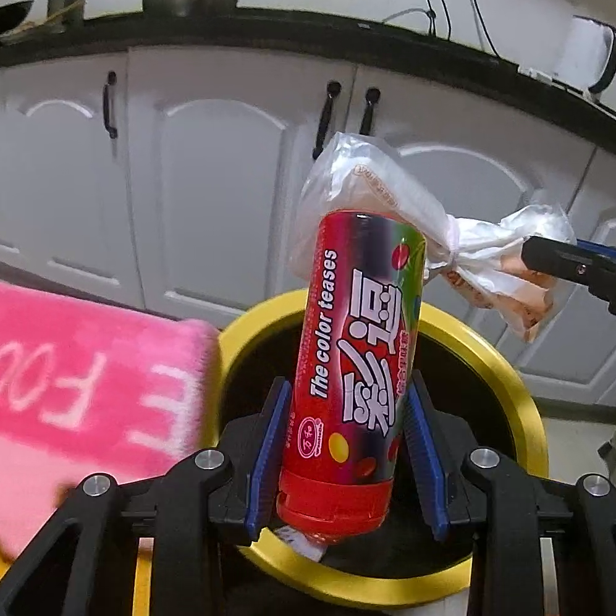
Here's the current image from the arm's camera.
Give the depth of the yellow-rimmed bin @ column 502, row 380 relative to the camera. -> 30.8 centimeters.
Give the depth of the bag @ column 392, row 194 relative to the camera. -> 16.0 centimeters.
Give the depth of the red candy tube @ column 352, row 374 relative to the camera. -> 9.5 centimeters.
Edge to edge, how wide is the red candy tube @ column 352, row 374? -> 3.1 centimeters.
